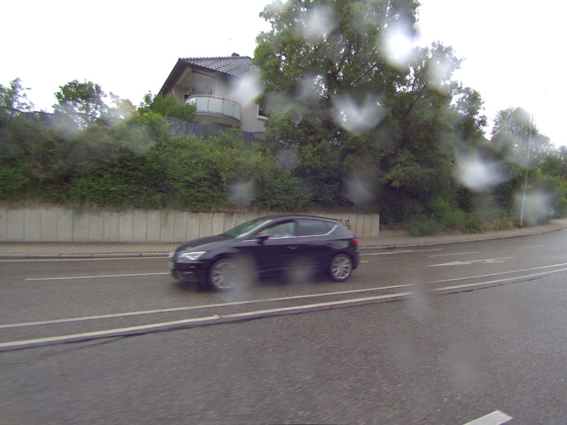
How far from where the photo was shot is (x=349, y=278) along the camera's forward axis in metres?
8.07

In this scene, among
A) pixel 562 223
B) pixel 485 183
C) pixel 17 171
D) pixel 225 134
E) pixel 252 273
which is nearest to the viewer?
pixel 252 273

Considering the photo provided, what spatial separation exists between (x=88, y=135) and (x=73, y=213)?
111 inches

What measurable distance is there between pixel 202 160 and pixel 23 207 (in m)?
6.39

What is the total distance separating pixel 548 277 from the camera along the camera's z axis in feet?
26.3

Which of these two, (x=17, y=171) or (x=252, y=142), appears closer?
(x=17, y=171)

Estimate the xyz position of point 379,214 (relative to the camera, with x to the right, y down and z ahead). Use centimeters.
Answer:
(545, 9, 1947)

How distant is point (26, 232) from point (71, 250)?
89.2 inches

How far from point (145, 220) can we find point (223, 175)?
3507 mm

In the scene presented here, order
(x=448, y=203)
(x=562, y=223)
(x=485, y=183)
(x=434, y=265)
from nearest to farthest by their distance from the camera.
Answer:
(x=434, y=265) → (x=448, y=203) → (x=485, y=183) → (x=562, y=223)

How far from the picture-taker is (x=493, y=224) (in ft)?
80.4

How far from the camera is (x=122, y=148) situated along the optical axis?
13.4 meters

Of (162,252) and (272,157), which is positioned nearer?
(162,252)

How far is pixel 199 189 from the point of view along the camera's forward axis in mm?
14894

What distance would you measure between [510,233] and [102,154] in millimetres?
23379

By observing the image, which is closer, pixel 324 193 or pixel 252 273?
pixel 252 273

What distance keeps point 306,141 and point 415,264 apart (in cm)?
899

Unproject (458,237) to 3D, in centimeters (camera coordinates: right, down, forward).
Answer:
(986, 136, 1902)

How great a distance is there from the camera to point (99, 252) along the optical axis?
12.0 metres

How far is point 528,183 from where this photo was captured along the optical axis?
91.8ft

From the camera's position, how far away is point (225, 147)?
16.8m

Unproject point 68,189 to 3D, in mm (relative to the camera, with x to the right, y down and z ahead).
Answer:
(-7886, -826, 13450)

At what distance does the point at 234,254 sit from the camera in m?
6.73
